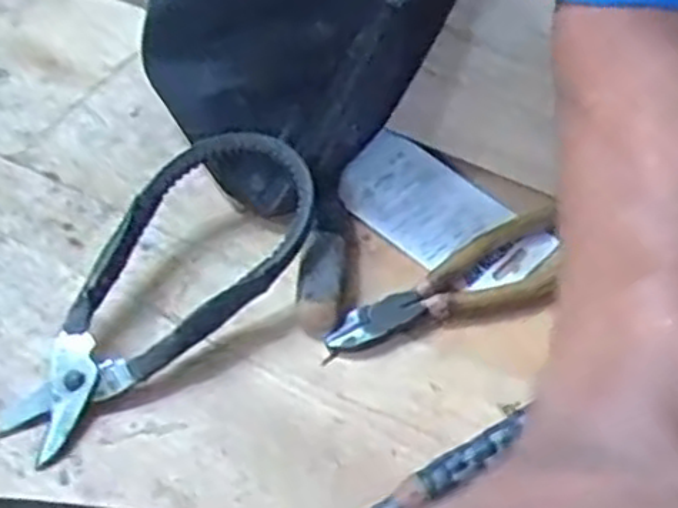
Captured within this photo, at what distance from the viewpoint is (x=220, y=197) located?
1.834 ft

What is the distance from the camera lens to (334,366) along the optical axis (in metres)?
0.48

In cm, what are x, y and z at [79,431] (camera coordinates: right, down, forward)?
(-13.3, 9.1, 45.4)

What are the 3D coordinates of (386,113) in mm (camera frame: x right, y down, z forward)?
(29, -86, 548)

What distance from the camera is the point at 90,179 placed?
1.873ft

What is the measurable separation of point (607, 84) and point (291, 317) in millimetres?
252

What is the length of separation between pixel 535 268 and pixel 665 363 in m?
0.32

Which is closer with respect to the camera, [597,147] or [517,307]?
[597,147]

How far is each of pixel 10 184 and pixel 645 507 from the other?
48.0cm

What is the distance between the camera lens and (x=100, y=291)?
0.49 meters

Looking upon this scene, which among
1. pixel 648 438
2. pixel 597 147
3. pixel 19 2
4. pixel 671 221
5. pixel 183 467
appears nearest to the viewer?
pixel 648 438

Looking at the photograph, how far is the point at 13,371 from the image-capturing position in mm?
481

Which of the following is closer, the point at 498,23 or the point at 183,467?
the point at 183,467

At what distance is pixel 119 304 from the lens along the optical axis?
503 mm

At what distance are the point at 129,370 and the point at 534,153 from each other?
0.28 metres

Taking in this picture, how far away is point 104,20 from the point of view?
672mm

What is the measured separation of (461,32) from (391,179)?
10.0cm

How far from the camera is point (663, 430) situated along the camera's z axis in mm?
201

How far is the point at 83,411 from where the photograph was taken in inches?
18.04

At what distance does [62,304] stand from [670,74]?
0.35 metres

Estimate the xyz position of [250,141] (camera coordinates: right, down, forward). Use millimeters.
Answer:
(-52, -66, 528)

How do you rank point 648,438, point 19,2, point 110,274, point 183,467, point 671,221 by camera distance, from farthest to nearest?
point 19,2 → point 110,274 → point 183,467 → point 671,221 → point 648,438

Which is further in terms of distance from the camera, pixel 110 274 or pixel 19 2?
pixel 19 2
